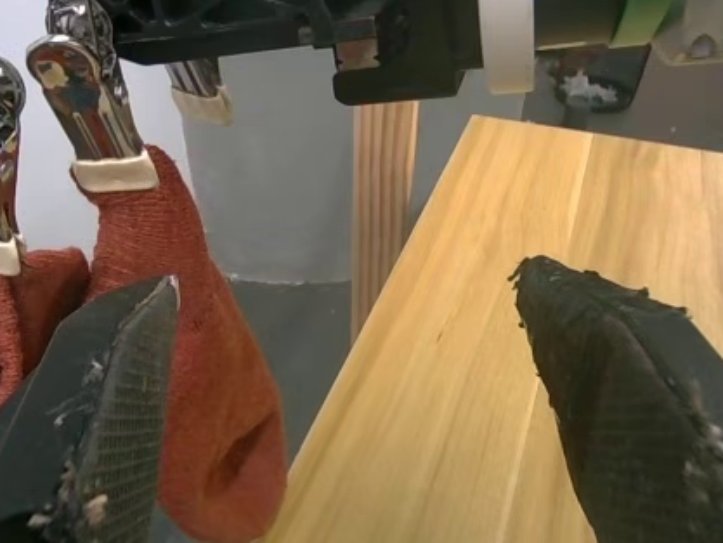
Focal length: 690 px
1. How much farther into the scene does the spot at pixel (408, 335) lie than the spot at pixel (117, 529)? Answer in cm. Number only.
28.8
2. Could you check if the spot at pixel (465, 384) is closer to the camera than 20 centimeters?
no
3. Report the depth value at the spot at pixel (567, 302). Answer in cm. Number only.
9.2
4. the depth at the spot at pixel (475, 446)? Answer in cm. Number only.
30.5
